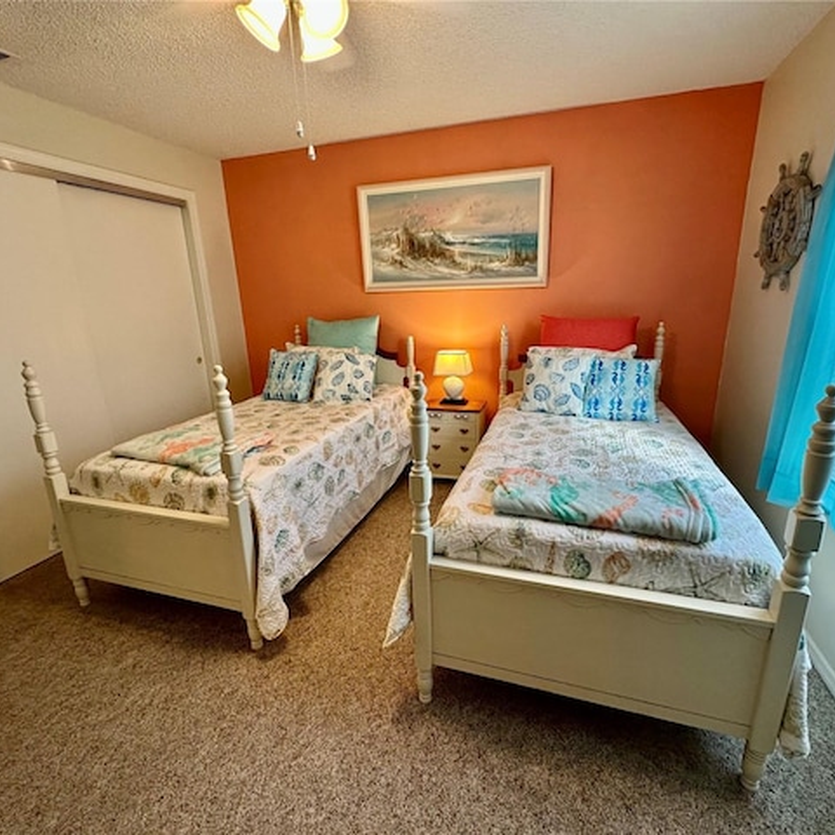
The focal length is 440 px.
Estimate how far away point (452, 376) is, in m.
2.998
